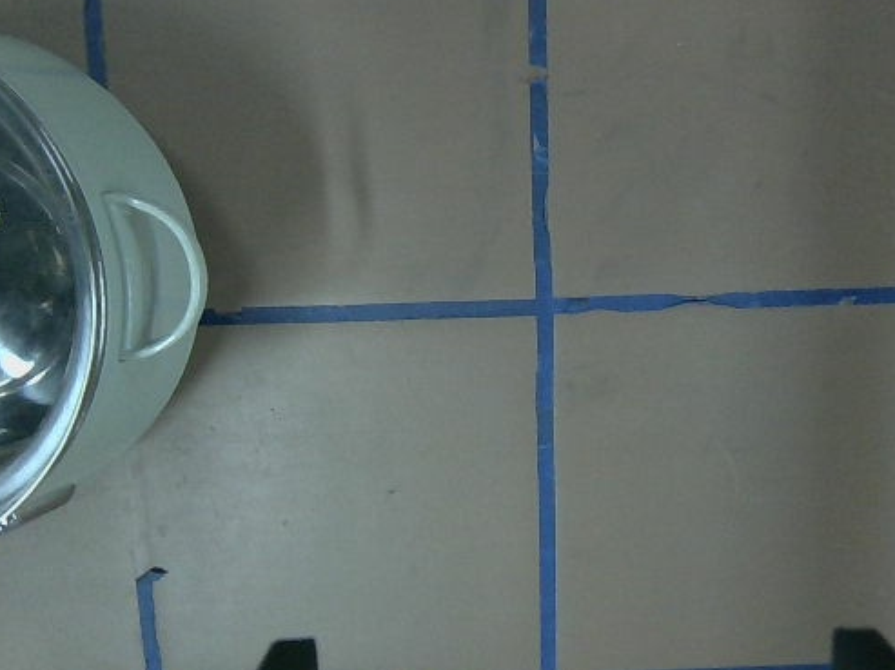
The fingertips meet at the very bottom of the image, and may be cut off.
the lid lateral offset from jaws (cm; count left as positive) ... +27
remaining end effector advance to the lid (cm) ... 28
